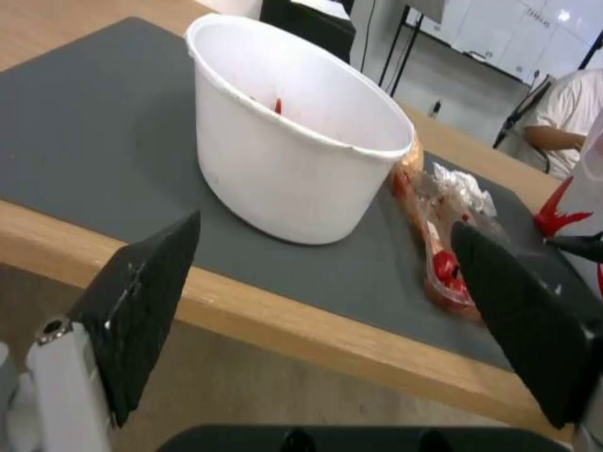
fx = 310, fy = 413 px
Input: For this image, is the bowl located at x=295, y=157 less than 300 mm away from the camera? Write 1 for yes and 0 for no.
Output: 1
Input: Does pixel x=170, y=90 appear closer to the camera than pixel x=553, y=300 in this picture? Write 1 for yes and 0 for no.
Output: 0
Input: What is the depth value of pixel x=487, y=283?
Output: 97 mm.
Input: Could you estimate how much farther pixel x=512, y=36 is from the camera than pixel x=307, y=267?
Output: 2334 mm.
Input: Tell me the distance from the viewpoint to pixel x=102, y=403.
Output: 66 mm.
